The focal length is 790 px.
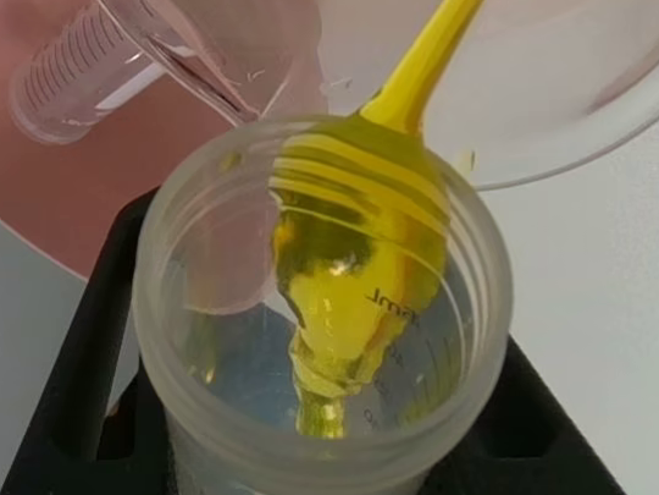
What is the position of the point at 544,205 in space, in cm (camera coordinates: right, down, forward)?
(6.4, -1.3, 25.4)

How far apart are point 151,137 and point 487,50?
4.50 inches

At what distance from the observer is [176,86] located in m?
0.27

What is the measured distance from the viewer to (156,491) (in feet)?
0.24

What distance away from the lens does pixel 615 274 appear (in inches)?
10.31

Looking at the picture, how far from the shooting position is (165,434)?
80 millimetres

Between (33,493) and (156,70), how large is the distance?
16.3 cm

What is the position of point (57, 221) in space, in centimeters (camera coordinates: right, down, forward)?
(-9.4, -0.9, 26.1)

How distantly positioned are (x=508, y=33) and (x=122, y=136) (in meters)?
0.13

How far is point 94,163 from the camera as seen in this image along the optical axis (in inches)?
10.48

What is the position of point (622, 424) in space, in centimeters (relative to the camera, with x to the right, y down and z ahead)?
(11.0, 6.8, 32.2)

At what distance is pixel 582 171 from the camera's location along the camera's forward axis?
9.37 inches

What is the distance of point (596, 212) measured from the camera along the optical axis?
0.809ft

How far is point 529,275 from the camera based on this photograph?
0.28 m

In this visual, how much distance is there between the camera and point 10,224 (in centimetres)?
25.7
